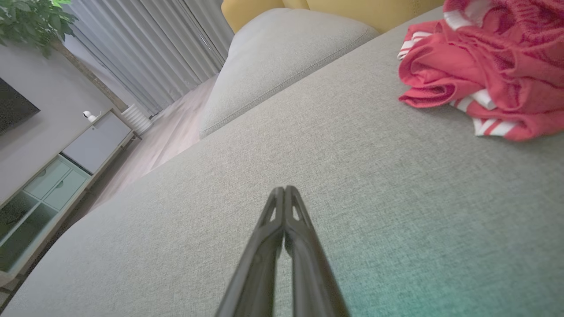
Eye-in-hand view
The camera sees the surface at (47,46) at a depth of 232.6 cm.
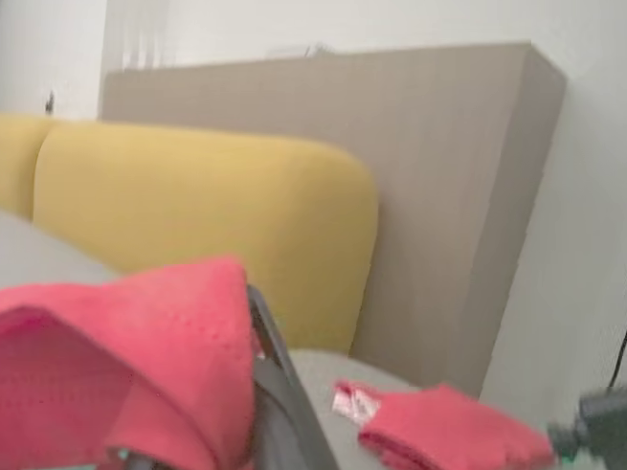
The camera sees the surface at (463,367) at a depth of 100.2 cm.
